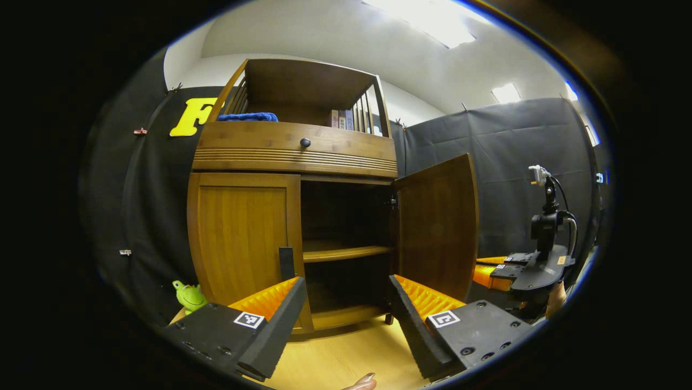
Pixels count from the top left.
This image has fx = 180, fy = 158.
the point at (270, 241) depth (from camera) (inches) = 13.8
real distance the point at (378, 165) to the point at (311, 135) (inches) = 8.3
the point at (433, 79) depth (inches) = 67.1
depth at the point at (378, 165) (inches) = 19.1
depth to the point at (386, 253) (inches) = 21.0
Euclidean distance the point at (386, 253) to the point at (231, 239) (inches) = 18.1
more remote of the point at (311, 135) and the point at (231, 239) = point at (311, 135)
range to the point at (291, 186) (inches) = 15.2
